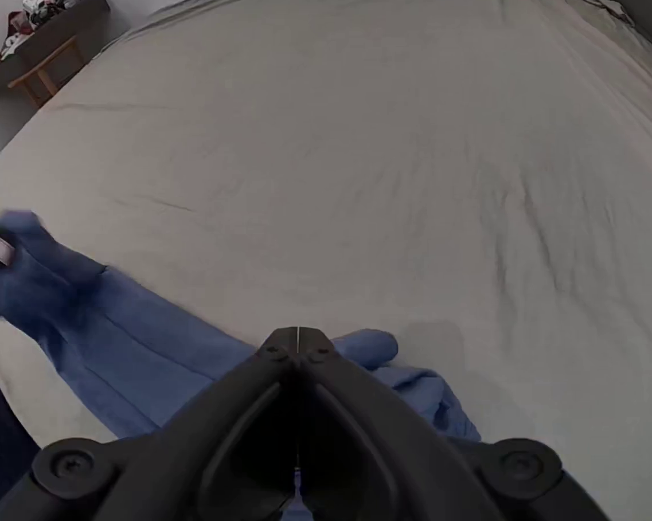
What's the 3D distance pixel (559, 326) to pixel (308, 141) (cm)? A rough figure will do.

Around 38 cm.

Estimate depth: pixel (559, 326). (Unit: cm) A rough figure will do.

I'd estimate 26 cm.

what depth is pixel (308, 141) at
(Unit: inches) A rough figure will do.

The camera is 17 in from pixel (308, 141).

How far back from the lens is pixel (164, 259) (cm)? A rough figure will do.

It's about 37 cm away.

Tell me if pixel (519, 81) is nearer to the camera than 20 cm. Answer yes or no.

no

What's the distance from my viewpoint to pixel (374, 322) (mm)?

Maybe 297 mm.

